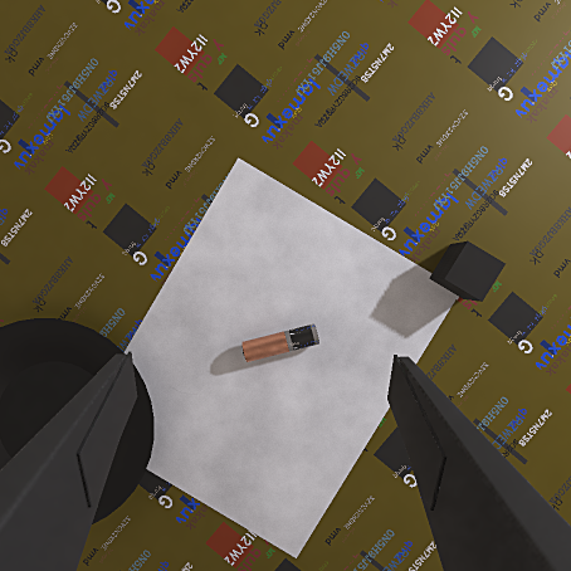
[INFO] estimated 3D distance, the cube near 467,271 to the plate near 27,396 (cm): 39.1
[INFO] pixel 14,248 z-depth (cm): 38.6
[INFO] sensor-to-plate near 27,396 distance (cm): 38.5
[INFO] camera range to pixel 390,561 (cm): 40.3
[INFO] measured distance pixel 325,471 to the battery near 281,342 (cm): 12.6
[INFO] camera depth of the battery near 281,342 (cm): 37.7
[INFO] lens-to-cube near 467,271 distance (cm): 36.3
